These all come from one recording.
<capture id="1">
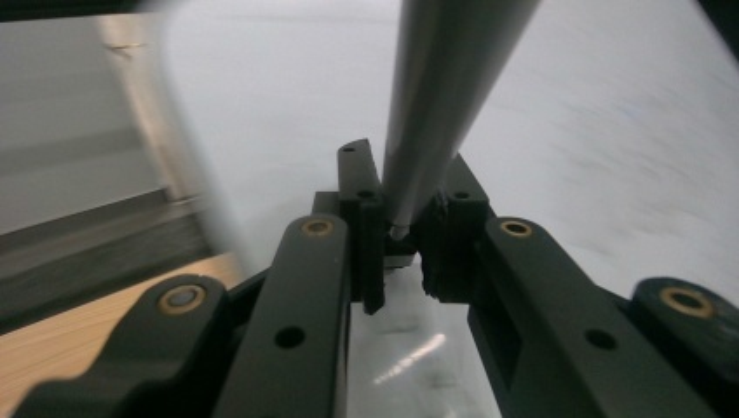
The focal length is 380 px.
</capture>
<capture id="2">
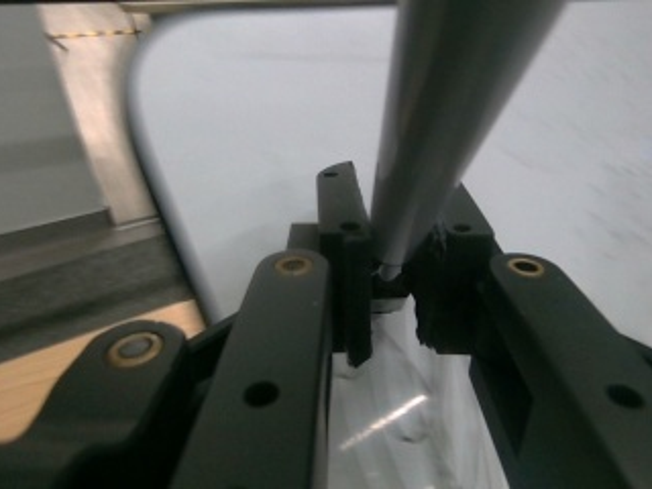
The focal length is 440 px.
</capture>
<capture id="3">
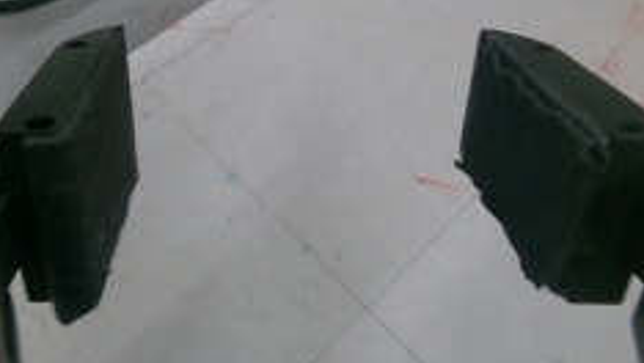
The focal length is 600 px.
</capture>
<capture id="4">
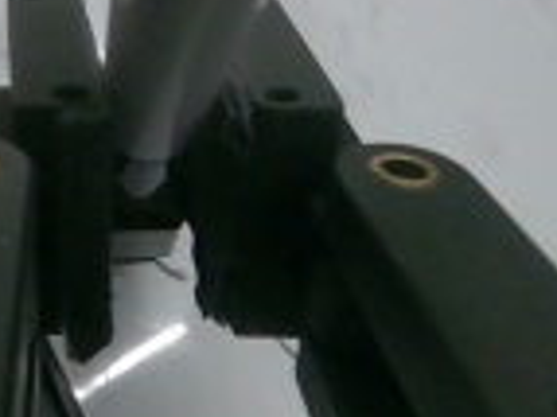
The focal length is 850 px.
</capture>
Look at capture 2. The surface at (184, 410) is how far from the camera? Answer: about 0.064 meters
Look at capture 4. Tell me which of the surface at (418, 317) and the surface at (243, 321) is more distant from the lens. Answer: the surface at (243, 321)
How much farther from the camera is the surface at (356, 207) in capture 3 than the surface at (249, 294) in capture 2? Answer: 0.096 meters
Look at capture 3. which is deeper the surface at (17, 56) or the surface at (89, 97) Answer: the surface at (17, 56)
